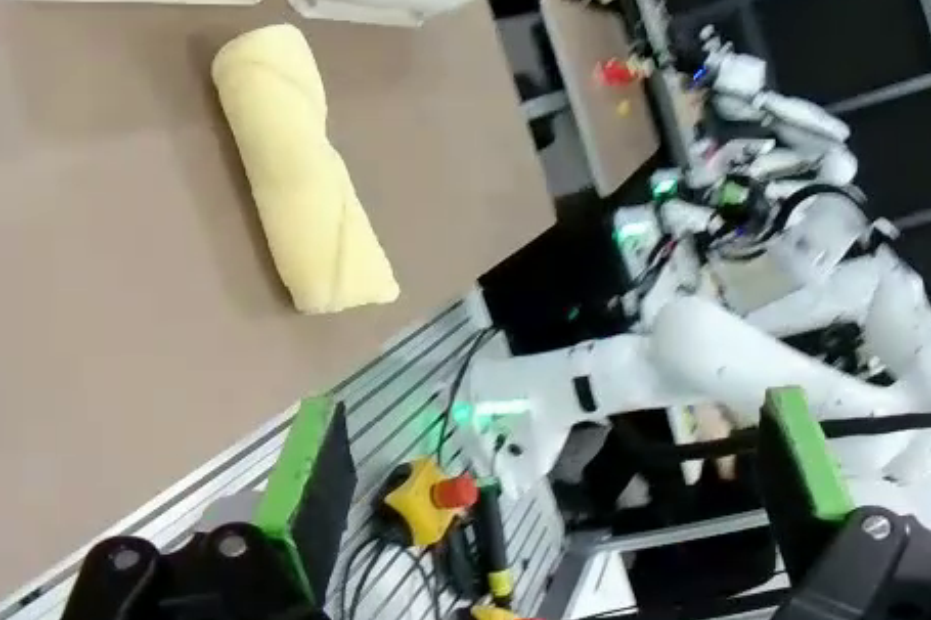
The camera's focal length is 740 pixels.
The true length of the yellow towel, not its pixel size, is 210 mm.
